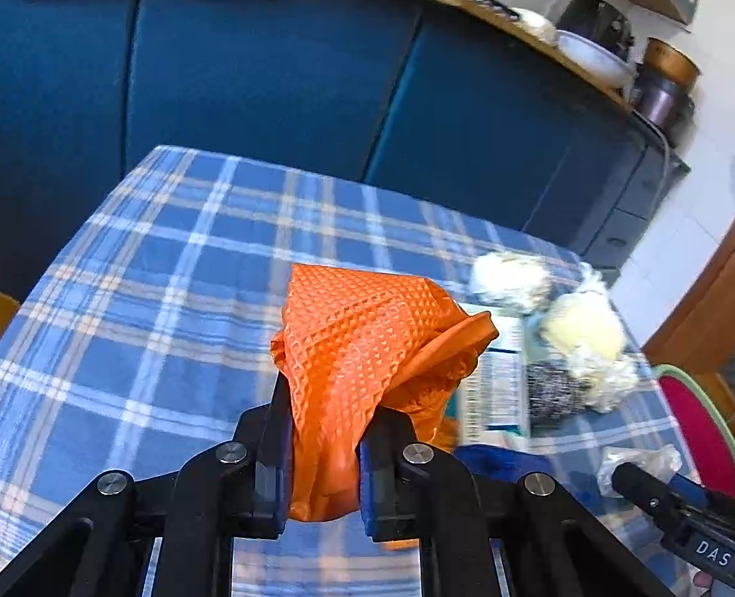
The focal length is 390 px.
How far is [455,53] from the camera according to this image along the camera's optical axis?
51.5 centimetres

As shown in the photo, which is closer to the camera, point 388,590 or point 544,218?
point 388,590

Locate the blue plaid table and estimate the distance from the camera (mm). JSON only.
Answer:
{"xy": [160, 298], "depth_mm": 227}

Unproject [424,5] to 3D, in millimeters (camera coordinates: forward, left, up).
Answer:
(444, -94, 415)

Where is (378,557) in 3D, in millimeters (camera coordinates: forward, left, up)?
(159, -8, -124)

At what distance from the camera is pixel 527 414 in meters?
0.22

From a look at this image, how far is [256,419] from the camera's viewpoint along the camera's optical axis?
91mm

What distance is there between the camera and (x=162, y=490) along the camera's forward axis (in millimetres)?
68

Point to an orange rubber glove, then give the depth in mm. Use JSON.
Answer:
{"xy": [370, 349], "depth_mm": 100}

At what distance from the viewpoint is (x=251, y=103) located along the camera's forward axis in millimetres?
472

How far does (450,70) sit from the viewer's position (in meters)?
0.54

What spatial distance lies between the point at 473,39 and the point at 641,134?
2.229 ft

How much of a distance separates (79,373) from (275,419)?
15.7 centimetres

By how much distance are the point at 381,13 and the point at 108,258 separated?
0.47 metres

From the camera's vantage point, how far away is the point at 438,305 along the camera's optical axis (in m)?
0.12

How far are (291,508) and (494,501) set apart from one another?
51 mm

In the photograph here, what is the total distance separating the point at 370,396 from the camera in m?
0.09

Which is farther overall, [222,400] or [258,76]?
[258,76]

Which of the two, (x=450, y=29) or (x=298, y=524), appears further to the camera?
(x=450, y=29)
